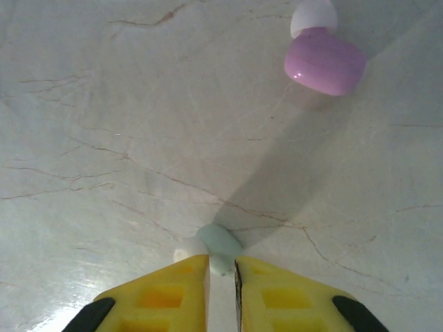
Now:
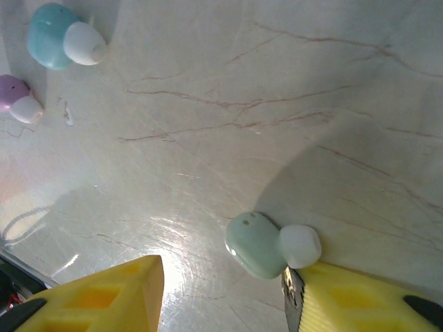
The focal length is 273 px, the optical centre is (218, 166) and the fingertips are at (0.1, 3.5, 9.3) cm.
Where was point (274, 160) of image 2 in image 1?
[93, 209]
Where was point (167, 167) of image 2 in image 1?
[34, 217]
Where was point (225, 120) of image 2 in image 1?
[65, 186]
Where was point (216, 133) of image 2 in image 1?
[60, 194]
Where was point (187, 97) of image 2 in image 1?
[41, 172]
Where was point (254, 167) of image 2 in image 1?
[84, 213]
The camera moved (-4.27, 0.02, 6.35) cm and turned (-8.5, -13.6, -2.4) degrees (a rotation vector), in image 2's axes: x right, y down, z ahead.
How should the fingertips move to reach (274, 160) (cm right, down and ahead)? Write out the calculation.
In image 1: (93, 209)
Lens distortion: small
Corrected for the turn = (93, 209) rotated by (8.5, 13.6, 2.4) degrees = (165, 163)
Disparity in x = 165 - 274 = -109 px
Pixels from centre = 165 - 218 = -53 px
Depth = (focal length * move right - pixels from centre * move ahead) / disparity = (273 * (-4.27) - (-53) * 6.35) / (-109) = (-1165.71 - (-336.55)) / (-109) = -829.16 / (-109) = 7.6 cm
Right of the camera = (x - centre x) * depth / focal length = (274 - 218) * 7.6 / 273 = 1.6 cm
Down from the camera = (y - centre y) * depth / focal length = (160 - 166) * 7.6 / 273 = -0.2 cm
From the fingertips = (right, down, depth) - fingertips = (1.6, -0.2, 7.6) - (0.1, 3.5, 9.3) = (1.5, -3.7, -1.7) cm
Would closing now pinch that exact spot? no
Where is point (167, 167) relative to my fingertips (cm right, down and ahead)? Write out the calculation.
In image 1: (34, 217)
Lens distortion: small
Corrected for the turn = (34, 217) rotated by (8.5, 13.6, 2.4) degrees = (117, 167)
Disparity in x = 117 - 167 = -50 px
Pixels from centre = 117 - 218 = -101 px
Depth = (focal length * move right - pixels from centre * move ahead) / disparity = (273 * (-4.27) - (-101) * 6.35) / (-50) = (-1165.71 - (-641.35)) / (-50) = -524.36 / (-50) = 10.5 cm
Right of the camera = (x - centre x) * depth / focal length = (167 - 218) * 10.5 / 273 = -2.0 cm
Down from the camera = (y - centre y) * depth / focal length = (167 - 166) * 10.5 / 273 = 0.0 cm
From the fingertips = (right, down, depth) - fingertips = (-2.0, 0.0, 10.5) - (0.1, 3.5, 9.3) = (-2.1, -3.5, 1.2) cm
Would closing now pinch that exact spot? no
